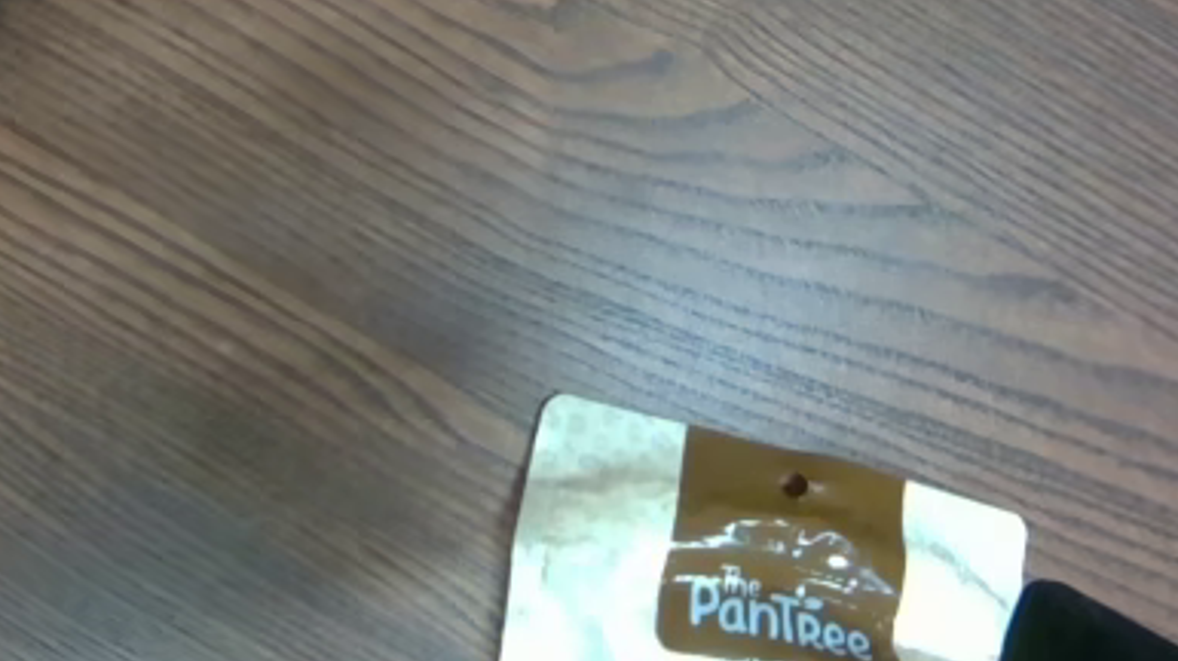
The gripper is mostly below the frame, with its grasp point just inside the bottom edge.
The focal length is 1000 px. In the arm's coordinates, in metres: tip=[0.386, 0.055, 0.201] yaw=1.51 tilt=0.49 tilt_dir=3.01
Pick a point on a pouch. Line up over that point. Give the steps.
Pouch: at (763, 622)
Spot straight below the gripper: (424, 420)
Offset right in the image ≈ 0.095 m
Offset up in the image ≈ -0.053 m
Image right, in the arm's axes = (cos(yaw), sin(yaw)) = (cos(1.51), sin(1.51)) = (0.061, 0.998)
Image up, in the arm's axes = (-sin(yaw), cos(yaw)) = (-0.998, 0.061)
Move = offset right · image right + offset up · image up = 0.095 · (0.061, 0.998) + (-0.053) · (-0.998, 0.061) = (0.059, 0.092) m
Goal = tip + move = (0.386, 0.055) + (0.059, 0.092) = (0.445, 0.147) m
Distance to move = √(0.059² + 0.092²) = 0.109 m
Lined up before moving (within 0.02 m)? 0.109 ≥ 0.02, so no
